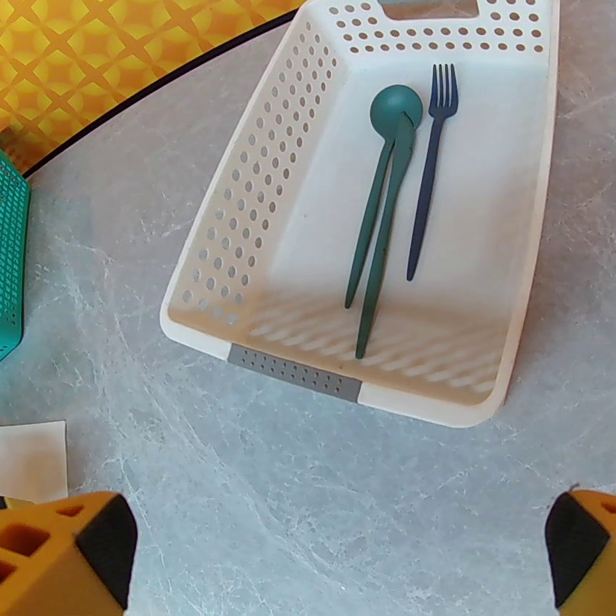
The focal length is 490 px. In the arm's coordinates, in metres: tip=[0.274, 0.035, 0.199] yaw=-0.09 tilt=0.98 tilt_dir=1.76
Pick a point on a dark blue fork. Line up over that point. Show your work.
Dark blue fork: at (442, 108)
Going straight down, the gripper lands at: (466, 491)
Offset right in the picture ≈ 0.016 m, ignoring height (the point only appears left of the landing spot because of the viewpoint)
Offset up in the picture ≈ 0.271 m
Picture right, in the arm's axes = (cos(yaw), sin(yaw)) = (cos(-0.09), sin(-0.09)) = (0.996, -0.090)
Picture up, in the arm's axes = (-sin(yaw), cos(yaw)) = (0.090, 0.996)
Move = offset right * picture right + offset up * picture up = 0.016 * (0.996, -0.090) + 0.271 * (0.090, 0.996) = (0.040, 0.268) m
Goal = tip + move = (0.274, 0.035) + (0.040, 0.268) = (0.314, 0.303) m
Distance to move = sqrt(0.040^2 + 0.268^2) = 0.271 m
Lined up before the move (within 0.02 m)? 0.271 >= 0.02, so no
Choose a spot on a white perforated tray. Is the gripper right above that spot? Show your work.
White perforated tray: at (254, 296)
Going straight down, the gripper lands at: (466, 491)
Offset right in the picture ≈ -0.136 m
Offset up in the picture ≈ 0.139 m
Picture right, in the arm's axes = (cos(yaw), sin(yaw)) = (cos(-0.09), sin(-0.09)) = (0.996, -0.090)
Picture up, in the arm's axes = (-sin(yaw), cos(yaw)) = (0.090, 0.996)
Move = offset right * picture right + offset up * picture up = -0.136 * (0.996, -0.090) + 0.139 * (0.090, 0.996) = (-0.123, 0.151) m
Goal = tip + move = (0.274, 0.035) + (-0.123, 0.151) = (0.151, 0.186) m
Distance to move = sqrt((-0.123)^2 + 0.151^2) = 0.195 m
Lined up (within 0.02 m)? 0.195 >= 0.02, so no
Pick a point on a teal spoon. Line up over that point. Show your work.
Teal spoon: at (397, 105)
Going straight down, the gripper lands at: (466, 491)
Offset right in the picture ≈ -0.016 m
Offset up in the picture ≈ 0.269 m
Picture right, in the arm's axes = (cos(yaw), sin(yaw)) = (cos(-0.09), sin(-0.09)) = (0.996, -0.090)
Picture up, in the arm's axes = (-sin(yaw), cos(yaw)) = (0.090, 0.996)
Move = offset right * picture right + offset up * picture up = -0.016 * (0.996, -0.090) + 0.269 * (0.090, 0.996) = (0.008, 0.269) m
Goal = tip + move = (0.274, 0.035) + (0.008, 0.269) = (0.282, 0.304) m
Distance to move = sqrt(0.008^2 + 0.269^2) = 0.269 m
Lined up before the move (within 0.02 m)? 0.269 >= 0.02, so no
